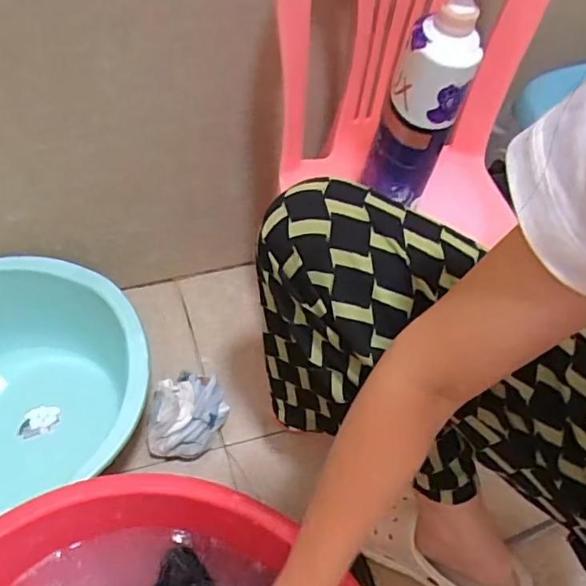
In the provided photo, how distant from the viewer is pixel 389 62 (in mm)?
740

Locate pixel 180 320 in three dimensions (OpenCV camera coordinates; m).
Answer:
(-0.188, 0.048, 0.885)

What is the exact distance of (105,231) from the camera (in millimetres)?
798

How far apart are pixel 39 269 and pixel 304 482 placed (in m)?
0.477

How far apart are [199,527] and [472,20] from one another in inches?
22.96

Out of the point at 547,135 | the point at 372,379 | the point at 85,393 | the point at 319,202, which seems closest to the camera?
the point at 547,135

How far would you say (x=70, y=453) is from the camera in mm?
738

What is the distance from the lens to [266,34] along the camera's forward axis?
0.721 meters

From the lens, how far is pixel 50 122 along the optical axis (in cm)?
65.0

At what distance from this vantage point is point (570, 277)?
290 millimetres

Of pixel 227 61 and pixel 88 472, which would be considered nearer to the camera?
pixel 88 472

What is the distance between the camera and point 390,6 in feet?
2.253

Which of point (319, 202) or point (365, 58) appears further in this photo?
point (365, 58)

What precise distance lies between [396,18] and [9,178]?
51.0 cm

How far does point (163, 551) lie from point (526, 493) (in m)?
0.387

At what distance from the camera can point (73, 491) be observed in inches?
20.16

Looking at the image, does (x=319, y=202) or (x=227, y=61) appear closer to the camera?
(x=319, y=202)

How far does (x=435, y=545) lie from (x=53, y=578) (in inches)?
17.24

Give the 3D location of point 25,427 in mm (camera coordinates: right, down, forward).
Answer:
(-387, 194, 730)

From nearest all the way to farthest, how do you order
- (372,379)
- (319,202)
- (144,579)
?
(372,379)
(319,202)
(144,579)

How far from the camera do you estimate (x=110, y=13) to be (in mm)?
594

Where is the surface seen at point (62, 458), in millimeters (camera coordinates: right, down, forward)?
(-334, 238, 730)

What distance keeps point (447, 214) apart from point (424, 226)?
37.9 centimetres
